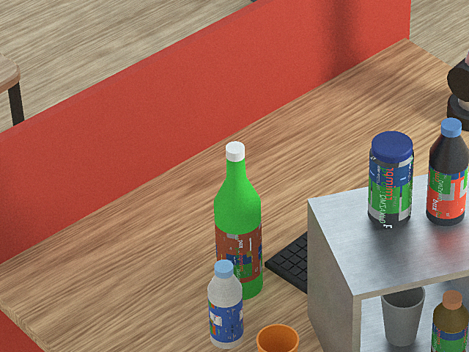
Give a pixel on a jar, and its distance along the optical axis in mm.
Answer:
(390, 179), 2500 mm

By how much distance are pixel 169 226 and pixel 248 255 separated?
249 mm

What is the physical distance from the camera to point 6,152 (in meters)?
2.78

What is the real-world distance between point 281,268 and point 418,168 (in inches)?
14.46

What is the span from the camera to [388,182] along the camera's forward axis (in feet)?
8.22

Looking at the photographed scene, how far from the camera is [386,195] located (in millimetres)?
2523

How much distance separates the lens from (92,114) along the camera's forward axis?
287.3 cm

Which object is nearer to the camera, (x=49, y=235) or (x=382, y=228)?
(x=382, y=228)

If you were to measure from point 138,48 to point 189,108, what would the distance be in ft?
5.27

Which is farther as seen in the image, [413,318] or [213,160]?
[213,160]

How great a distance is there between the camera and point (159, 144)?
302.9cm

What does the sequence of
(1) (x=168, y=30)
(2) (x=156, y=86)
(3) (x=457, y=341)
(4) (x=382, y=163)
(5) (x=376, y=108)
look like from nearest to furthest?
(4) (x=382, y=163)
(3) (x=457, y=341)
(2) (x=156, y=86)
(5) (x=376, y=108)
(1) (x=168, y=30)

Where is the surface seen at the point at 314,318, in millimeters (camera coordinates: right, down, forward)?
(130, 231, 2749)

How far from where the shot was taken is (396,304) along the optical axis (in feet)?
8.95

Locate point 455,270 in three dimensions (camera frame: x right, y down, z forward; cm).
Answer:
(32.5, 13.9, 250.0)

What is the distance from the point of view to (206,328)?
2.78m

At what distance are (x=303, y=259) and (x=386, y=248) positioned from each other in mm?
356

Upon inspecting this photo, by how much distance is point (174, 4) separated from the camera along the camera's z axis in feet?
15.62
